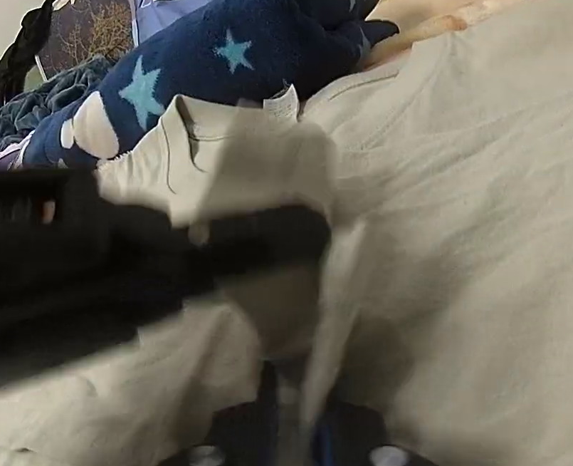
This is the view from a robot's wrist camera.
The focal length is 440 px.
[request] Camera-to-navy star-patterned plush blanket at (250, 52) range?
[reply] approx. 0.247 m
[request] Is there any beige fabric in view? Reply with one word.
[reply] Yes
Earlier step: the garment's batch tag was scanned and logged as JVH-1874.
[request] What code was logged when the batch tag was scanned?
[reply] The batch tag was logged as JVH-1874.
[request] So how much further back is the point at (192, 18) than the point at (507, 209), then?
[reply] approx. 0.154 m
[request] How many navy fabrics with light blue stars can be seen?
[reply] Just one
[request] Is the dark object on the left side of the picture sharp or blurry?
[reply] Blurry, as if moving
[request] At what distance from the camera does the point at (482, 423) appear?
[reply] approx. 0.082 m
